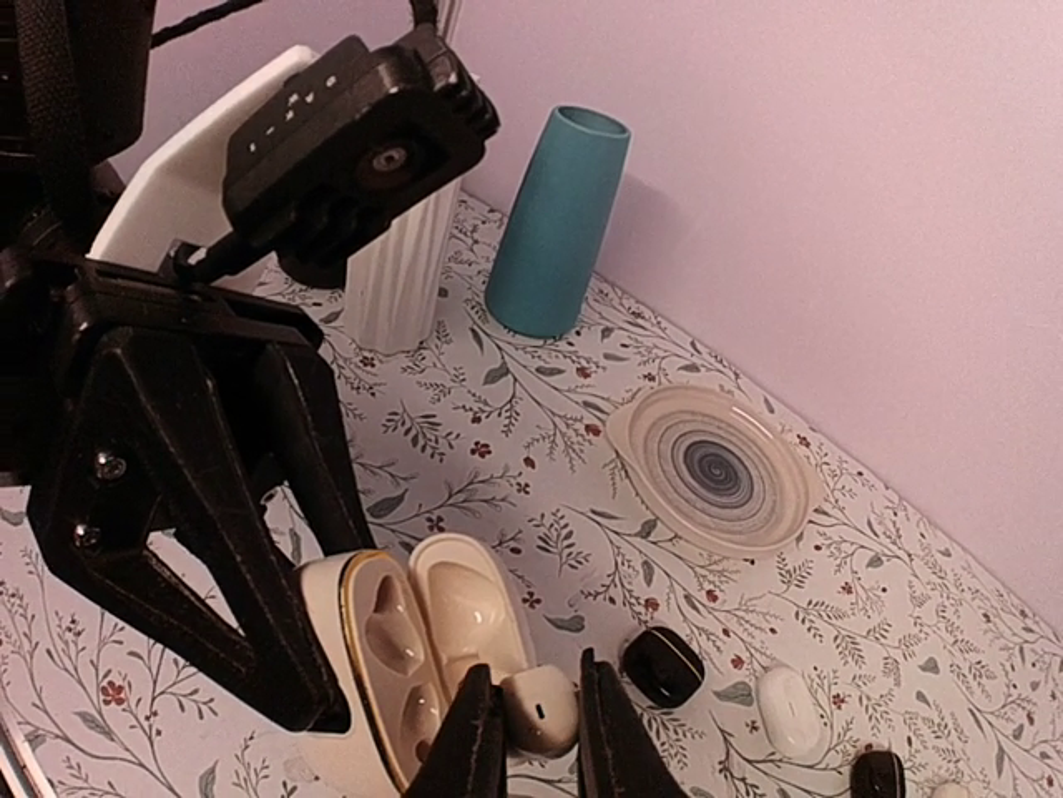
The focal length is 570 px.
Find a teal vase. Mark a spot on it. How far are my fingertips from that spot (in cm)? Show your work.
Where the fingertips would meet: at (541, 685), depth: about 9.3 cm
Teal vase: at (557, 225), depth: about 47.2 cm
Ahead = object depth - fingertip depth = 47.2 - 9.3 = 37.9 cm
Right of the fingertips: about 1.9 cm
Down from the fingertips: about -19.8 cm
Straight-line distance = sqrt(ahead^2 + right^2 + down^2) = sqrt(37.9^2 + 1.9^2 + (-19.8)^2) = 42.8 cm
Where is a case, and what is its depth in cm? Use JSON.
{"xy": [386, 657], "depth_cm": 9.5}
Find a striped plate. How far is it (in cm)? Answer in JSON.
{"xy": [715, 469], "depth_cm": 48.0}
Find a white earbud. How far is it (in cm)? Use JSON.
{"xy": [540, 707], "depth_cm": 8.0}
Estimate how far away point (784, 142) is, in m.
0.488
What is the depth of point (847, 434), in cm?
57.2
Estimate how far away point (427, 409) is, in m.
0.451
